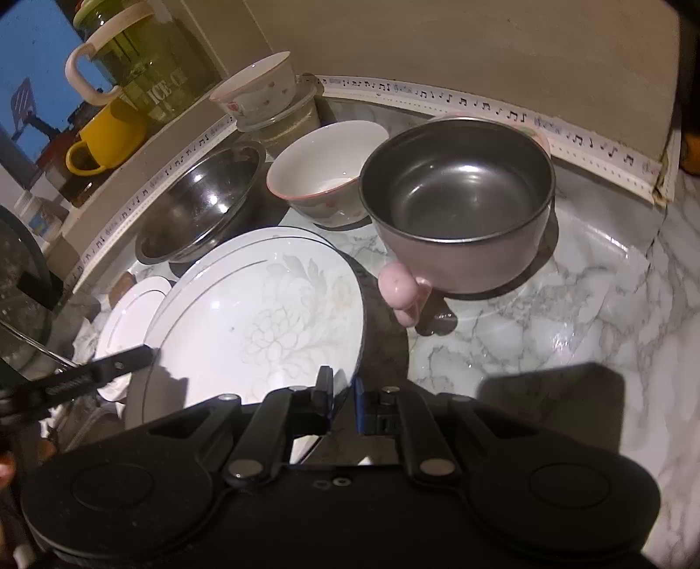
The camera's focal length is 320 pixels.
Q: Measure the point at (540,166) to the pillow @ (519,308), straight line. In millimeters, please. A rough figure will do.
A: No pillow in view, so I can't say.
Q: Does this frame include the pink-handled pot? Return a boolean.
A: True
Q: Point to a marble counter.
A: (569,307)
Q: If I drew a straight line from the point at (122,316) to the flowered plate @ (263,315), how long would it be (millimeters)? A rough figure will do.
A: ~264 mm
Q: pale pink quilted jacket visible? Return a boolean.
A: False
